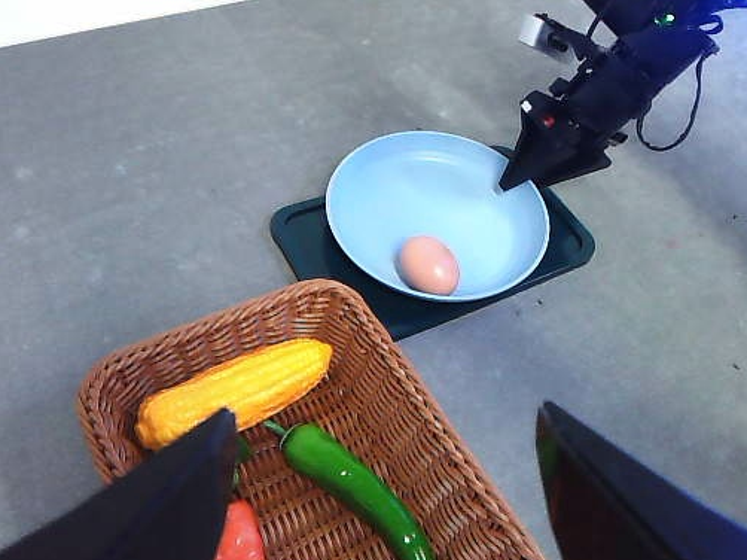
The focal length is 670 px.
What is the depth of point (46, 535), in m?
0.08
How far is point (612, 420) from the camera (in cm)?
52.5
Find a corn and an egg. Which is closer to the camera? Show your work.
Corn: at (267, 379), depth ≈ 45.0 cm
Egg: at (429, 268), depth ≈ 55.0 cm
Comparison: 45.0 < 55.0
Closer to the camera: corn
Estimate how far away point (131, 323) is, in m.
0.53
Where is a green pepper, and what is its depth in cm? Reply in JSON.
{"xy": [316, 455], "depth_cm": 43.2}
